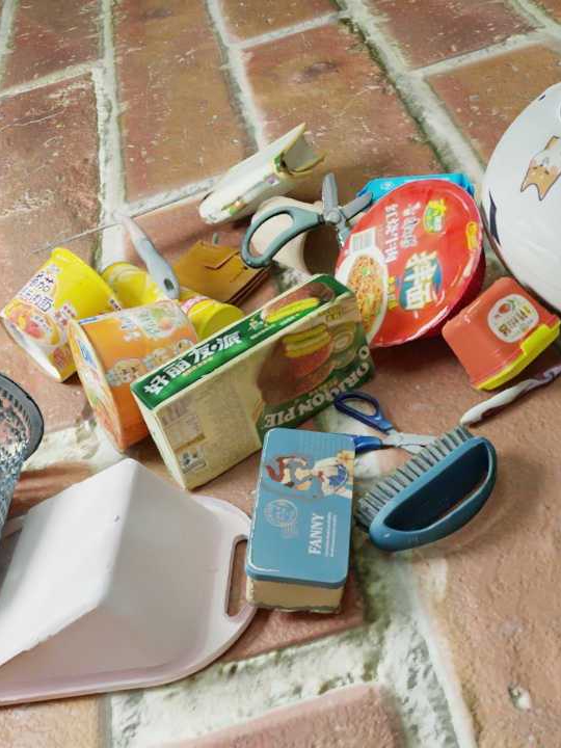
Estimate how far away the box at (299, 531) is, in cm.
83.0
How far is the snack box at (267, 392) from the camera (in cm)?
96.2
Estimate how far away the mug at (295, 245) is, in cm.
118.5
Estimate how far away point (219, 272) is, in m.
1.194
